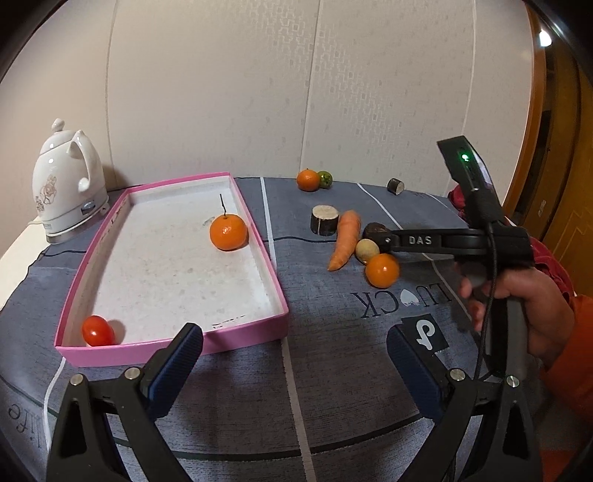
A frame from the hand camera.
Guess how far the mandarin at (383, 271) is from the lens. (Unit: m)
0.201 metres
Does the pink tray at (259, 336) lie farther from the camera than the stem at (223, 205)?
No
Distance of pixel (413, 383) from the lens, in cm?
7.3 centimetres
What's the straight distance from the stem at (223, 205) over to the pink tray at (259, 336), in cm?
22.2 centimetres
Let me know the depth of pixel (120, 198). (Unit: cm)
26.3 centimetres
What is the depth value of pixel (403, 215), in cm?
35.5 centimetres
